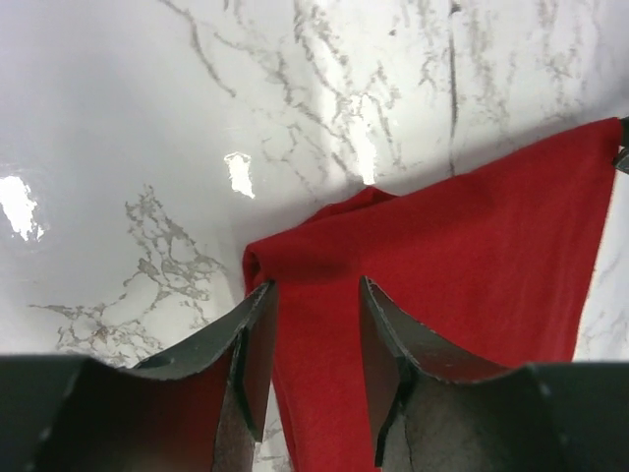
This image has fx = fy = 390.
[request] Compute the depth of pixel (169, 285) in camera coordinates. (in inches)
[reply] 6.0in or so.
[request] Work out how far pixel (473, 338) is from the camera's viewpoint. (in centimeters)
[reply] Roughly 22.8cm from the viewpoint.
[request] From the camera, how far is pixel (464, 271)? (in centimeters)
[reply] Looks like 20.4cm.
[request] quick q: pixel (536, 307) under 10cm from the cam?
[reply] No.
